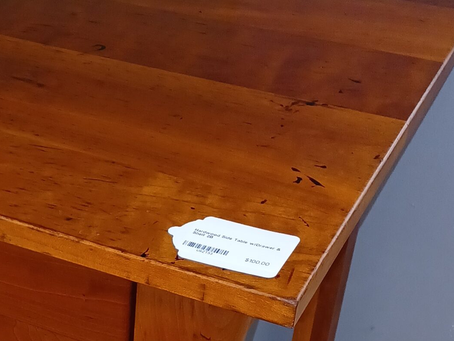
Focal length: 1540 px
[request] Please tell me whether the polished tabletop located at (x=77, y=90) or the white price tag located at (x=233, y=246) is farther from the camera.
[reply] The polished tabletop, I'd say.
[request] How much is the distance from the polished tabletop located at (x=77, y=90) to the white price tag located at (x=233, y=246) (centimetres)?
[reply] Just about 21.7 centimetres.
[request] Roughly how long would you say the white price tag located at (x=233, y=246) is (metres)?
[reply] Probably 0.075 metres.
